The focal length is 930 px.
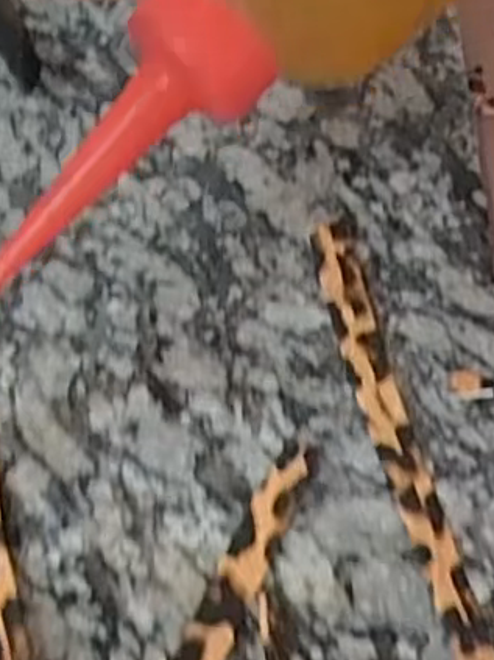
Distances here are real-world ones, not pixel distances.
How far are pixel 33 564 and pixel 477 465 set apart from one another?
114 millimetres

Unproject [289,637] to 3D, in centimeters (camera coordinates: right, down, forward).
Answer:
(1.0, 7.2, 21.8)

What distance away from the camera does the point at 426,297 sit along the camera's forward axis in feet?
0.872

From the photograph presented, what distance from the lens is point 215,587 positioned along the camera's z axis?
8.61 inches

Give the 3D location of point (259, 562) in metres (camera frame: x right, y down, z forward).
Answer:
(0.003, 0.056, 0.223)

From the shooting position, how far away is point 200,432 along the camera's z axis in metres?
0.241

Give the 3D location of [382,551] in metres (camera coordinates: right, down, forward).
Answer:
(0.033, 0.054, 0.230)

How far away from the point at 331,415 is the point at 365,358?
18mm

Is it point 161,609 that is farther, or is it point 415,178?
point 415,178

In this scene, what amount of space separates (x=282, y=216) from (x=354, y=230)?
2.1 cm

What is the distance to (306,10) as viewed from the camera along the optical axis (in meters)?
0.176

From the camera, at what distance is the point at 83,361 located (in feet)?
0.809

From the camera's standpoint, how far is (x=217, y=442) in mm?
240

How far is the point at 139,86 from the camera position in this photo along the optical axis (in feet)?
0.586

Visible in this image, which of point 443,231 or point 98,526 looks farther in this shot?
point 443,231

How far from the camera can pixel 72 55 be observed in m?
0.297

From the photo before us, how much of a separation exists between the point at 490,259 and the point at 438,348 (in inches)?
1.33

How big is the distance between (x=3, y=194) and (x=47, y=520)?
0.330ft

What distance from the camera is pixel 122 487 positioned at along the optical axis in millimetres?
232

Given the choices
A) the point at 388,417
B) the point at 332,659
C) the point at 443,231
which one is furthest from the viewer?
the point at 443,231

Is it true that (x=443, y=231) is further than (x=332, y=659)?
Yes

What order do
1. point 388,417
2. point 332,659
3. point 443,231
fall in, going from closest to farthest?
1. point 332,659
2. point 388,417
3. point 443,231

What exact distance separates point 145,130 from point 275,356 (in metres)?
0.088
